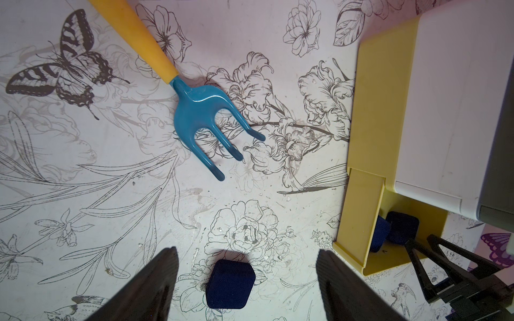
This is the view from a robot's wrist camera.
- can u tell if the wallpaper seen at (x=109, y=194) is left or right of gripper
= left
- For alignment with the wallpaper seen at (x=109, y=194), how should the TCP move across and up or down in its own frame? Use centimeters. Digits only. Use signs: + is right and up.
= [-15.1, -3.4]
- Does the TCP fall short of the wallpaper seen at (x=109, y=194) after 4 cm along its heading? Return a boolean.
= True
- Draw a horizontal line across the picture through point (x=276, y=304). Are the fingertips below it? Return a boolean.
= False
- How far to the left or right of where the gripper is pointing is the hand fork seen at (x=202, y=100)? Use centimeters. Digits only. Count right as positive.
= -5.1
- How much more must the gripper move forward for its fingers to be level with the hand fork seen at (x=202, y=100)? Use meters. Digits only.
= 0.142
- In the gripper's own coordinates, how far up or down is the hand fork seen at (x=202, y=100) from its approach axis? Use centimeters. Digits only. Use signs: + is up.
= 5.0
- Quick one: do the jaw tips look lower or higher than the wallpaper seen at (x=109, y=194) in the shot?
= Lower
